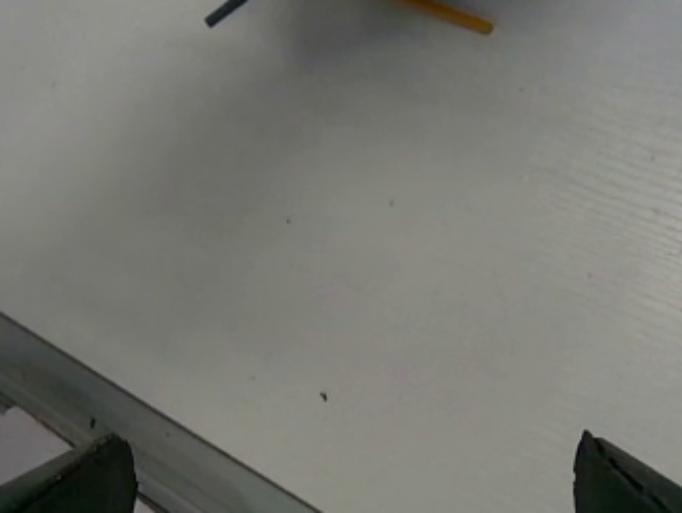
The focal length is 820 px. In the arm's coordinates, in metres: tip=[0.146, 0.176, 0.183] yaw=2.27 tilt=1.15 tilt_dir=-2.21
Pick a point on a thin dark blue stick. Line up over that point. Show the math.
Thin dark blue stick: pixel (235, 3)
Going straight down, the gripper lands at: (592, 494)
Gap right in the image ≈ -0.172 m
Gap up in the image ≈ 0.253 m
Image right, in the arm's axes = (cos(yaw), sin(yaw)) = (cos(2.27), sin(2.27)) = (-0.644, 0.765)
Image up, in the arm's axes = (-sin(yaw), cos(yaw)) = (-0.765, -0.644)
Move = gap right × image right + gap up × image up = -0.172 × (-0.644, 0.765) + 0.253 × (-0.765, -0.644) = (-0.083, -0.295) m
Target = tip + move = (0.146, 0.176) + (-0.083, -0.295) = (0.063, -0.119) m
Length of the move = √((-0.083)² + (-0.295)²) = 0.306 m
Lined up before the move (within 0.02 m)? 0.306 ≥ 0.02, so no
